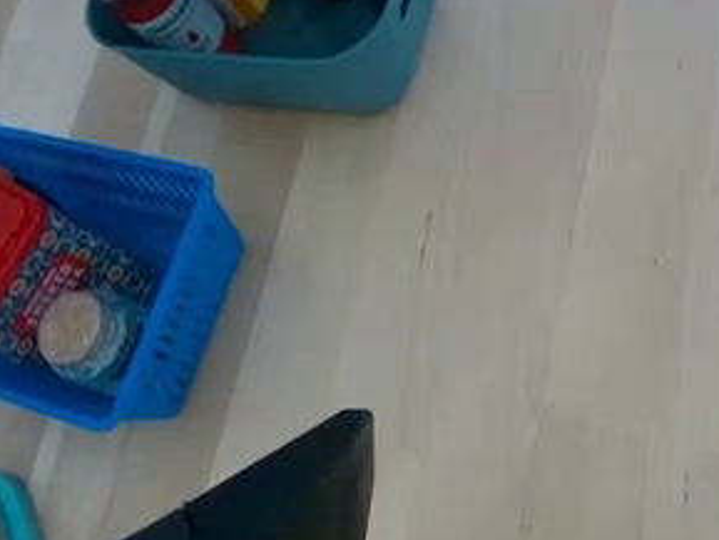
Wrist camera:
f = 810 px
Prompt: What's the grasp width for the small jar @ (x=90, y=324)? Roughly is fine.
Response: approx. 4 centimetres

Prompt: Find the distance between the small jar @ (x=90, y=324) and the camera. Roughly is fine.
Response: approx. 32 centimetres

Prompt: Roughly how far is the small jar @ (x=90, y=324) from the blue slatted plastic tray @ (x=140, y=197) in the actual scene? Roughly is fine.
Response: approx. 7 centimetres

